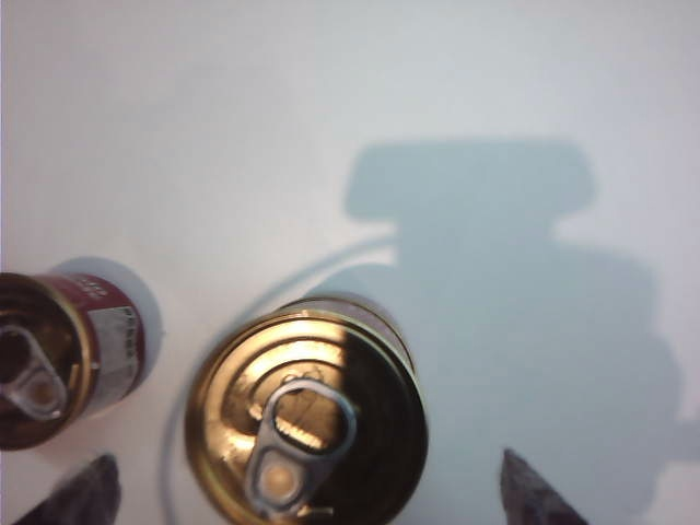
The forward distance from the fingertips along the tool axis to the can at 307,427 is 1.4 centimeters.
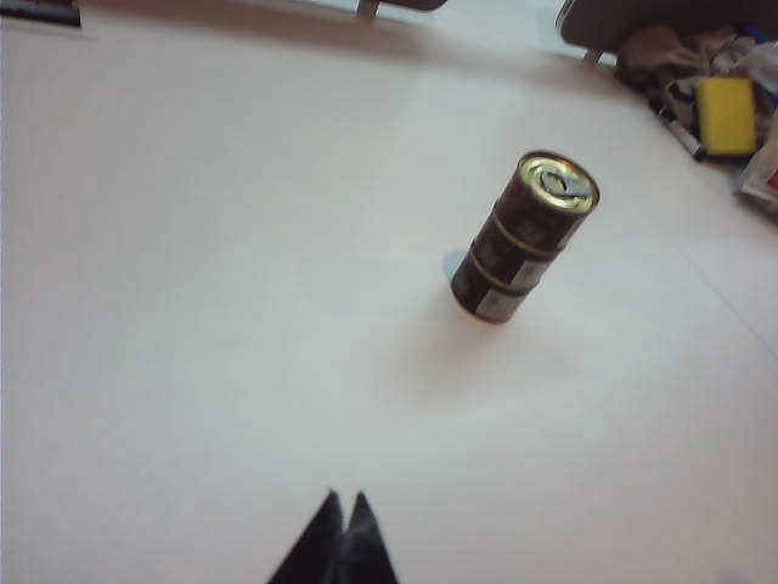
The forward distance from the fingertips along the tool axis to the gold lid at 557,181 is 26.3 centimeters.
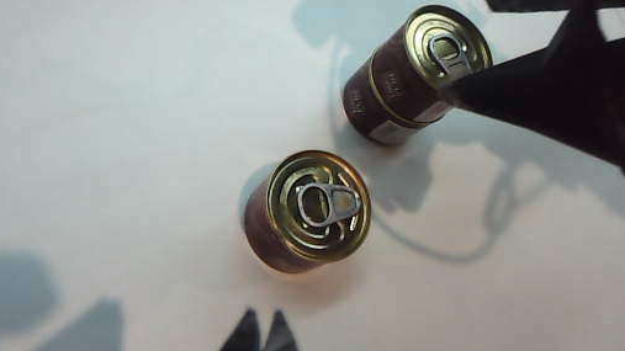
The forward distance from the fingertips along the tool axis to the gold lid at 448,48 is 19.5 centimeters.
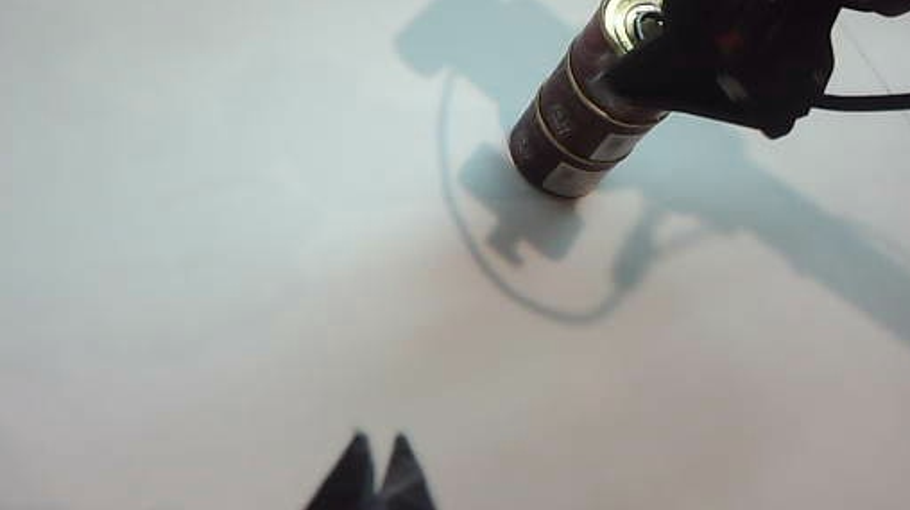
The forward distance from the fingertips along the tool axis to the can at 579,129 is 25.7 centimeters.
